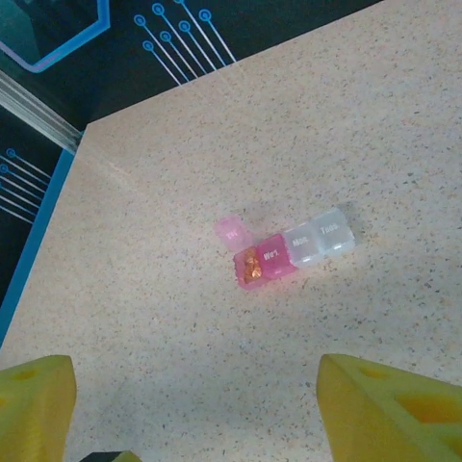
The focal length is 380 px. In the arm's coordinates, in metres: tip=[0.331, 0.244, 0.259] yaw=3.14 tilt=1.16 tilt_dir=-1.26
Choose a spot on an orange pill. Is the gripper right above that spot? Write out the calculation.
Orange pill: at (249, 267)
Going straight down, the gripper lands at: (403, 447)
Gap right in the image ~ -0.088 m
Gap up in the image ~ 0.161 m
Image right, in the arm's axes = (cos(yaw), sin(yaw)) = (cos(3.14), sin(3.14)) = (-1.000, 0.002)
Image up, in the arm's axes = (-sin(yaw), cos(yaw)) = (-0.002, -1.000)
Move = gap right * image right + gap up * image up = -0.088 * (-1.000, 0.002) + 0.161 * (-0.002, -1.000) = (0.088, -0.161) m
Goal = tip + move = (0.331, 0.244) + (0.088, -0.161) = (0.419, 0.083) m
Distance to move = sqrt(0.088**2 + (-0.161)**2) = 0.183 m
Lined up (within 0.02 m)? 0.183 >= 0.02, so no
